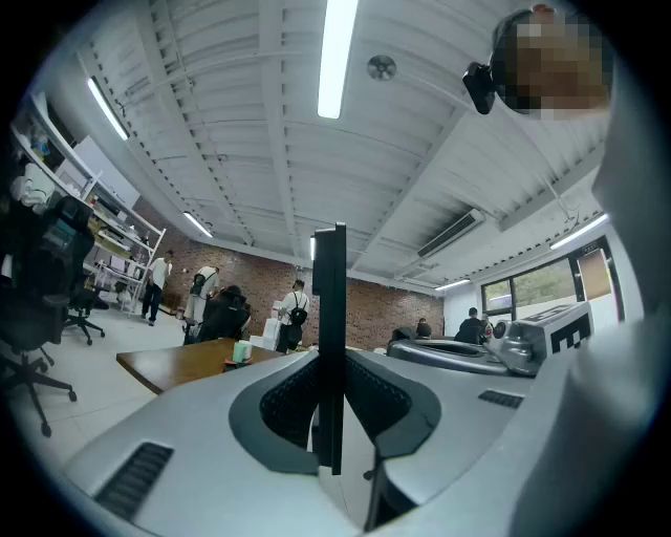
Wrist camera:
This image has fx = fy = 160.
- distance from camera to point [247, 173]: 2.024m.
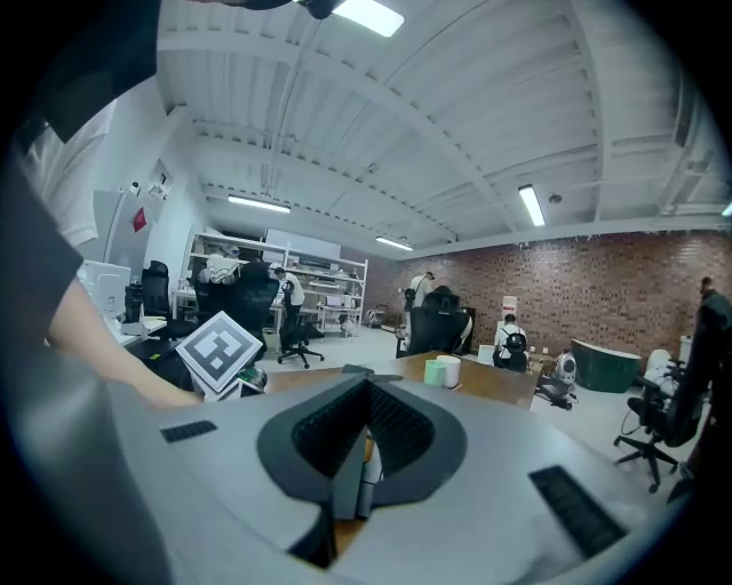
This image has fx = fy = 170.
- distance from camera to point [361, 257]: 4.873m.
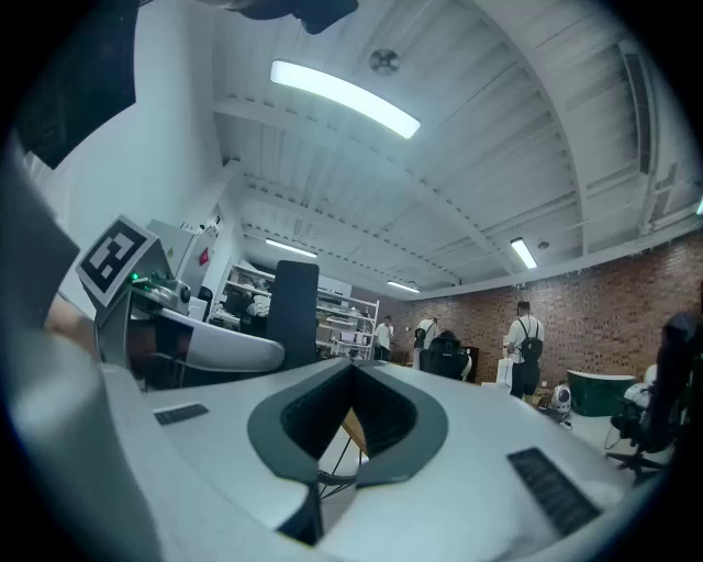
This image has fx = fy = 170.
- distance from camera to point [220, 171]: 1.696m.
